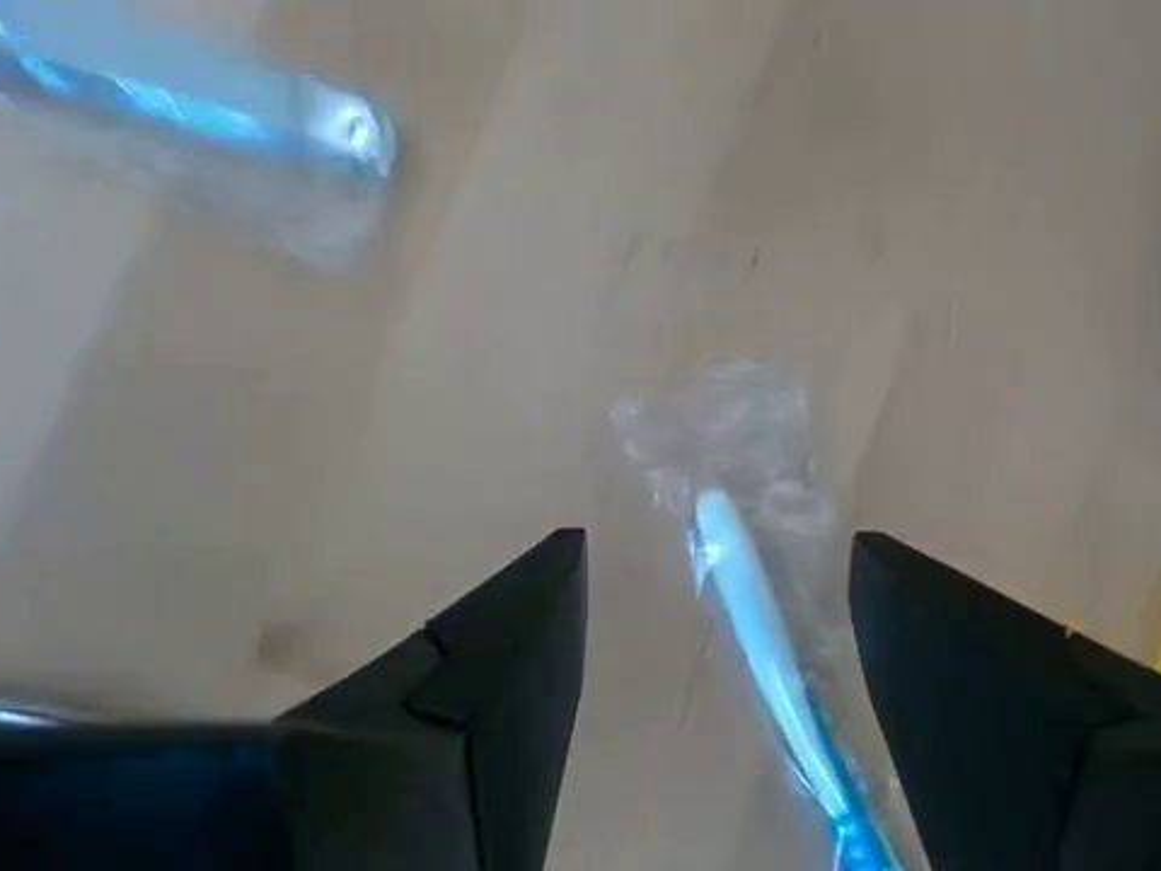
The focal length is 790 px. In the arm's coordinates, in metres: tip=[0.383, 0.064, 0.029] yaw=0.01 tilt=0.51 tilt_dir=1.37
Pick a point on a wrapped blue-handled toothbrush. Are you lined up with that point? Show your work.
Wrapped blue-handled toothbrush: at (760, 639)
Where the gripper would land: (685, 559)
Gap right in the picture ≈ 0.015 m
Gap up in the picture ≈ -0.015 m
Picture right, in the arm's axes = (cos(yaw), sin(yaw)) = (cos(0.01), sin(0.01)) = (1.000, 0.010)
Picture up, in the arm's axes = (-sin(yaw), cos(yaw)) = (-0.010, 1.000)
Move = gap right * picture right + gap up * picture up = 0.015 * (1.000, 0.010) + (-0.015) * (-0.010, 1.000) = (0.015, -0.015) m
Target = tip + move = (0.383, 0.064) + (0.015, -0.015) = (0.398, 0.049) m
Distance to move = sqrt(0.015^2 + (-0.015)^2) = 0.021 m
Lined up (within 0.02 m)? 0.021 >= 0.02, so no
